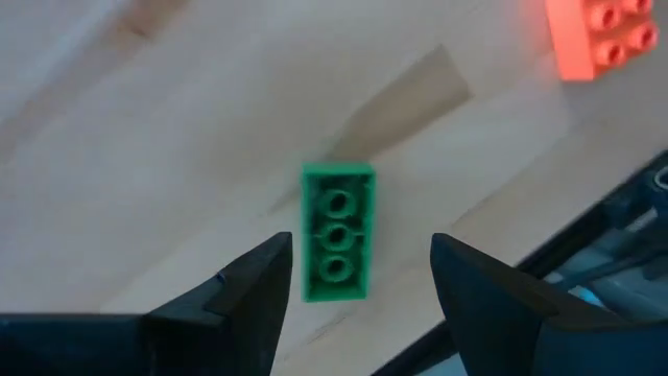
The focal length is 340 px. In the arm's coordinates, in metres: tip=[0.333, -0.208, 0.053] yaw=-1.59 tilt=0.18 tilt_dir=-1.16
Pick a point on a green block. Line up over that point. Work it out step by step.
Green block: pixel (337, 183)
Where the gripper would land: (343, 208)
Error right in the image ≈ -0.002 m
Error up in the image ≈ 0.011 m
Image right, in the arm's axes = (cos(yaw), sin(yaw)) = (cos(-1.59), sin(-1.59)) = (-0.019, -1.000)
Image up, in the arm's axes = (-sin(yaw), cos(yaw)) = (1.000, -0.019)
Move = error right × image right + error up × image up = -0.002 × (-0.019, -1.000) + 0.011 × (1.000, -0.019) = (0.011, 0.002) m
Goal = tip + move = (0.333, -0.208) + (0.011, 0.002) = (0.344, -0.206) m
Length of the move = √(0.011² + 0.002²) = 0.011 m
Already lined up (within 0.02 m)? 0.011 < 0.02, so yes
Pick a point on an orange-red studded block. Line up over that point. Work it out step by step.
Orange-red studded block: pixel (603, 29)
Where the gripper would land: (343, 208)
Error right in the image ≈ 0.114 m
Error up in the image ≈ 0.076 m
Image right, in the arm's axes = (cos(yaw), sin(yaw)) = (cos(-1.59), sin(-1.59)) = (-0.019, -1.000)
Image up, in the arm's axes = (-sin(yaw), cos(yaw)) = (1.000, -0.019)
Move = error right × image right + error up × image up = 0.114 × (-0.019, -1.000) + 0.076 × (1.000, -0.019) = (0.074, -0.115) m
Goal = tip + move = (0.333, -0.208) + (0.074, -0.115) = (0.407, -0.323) m
Length of the move = √(0.074² + (-0.115)²) = 0.137 m
Already lined up (within 0.02 m)? 0.137 ≥ 0.02, so no
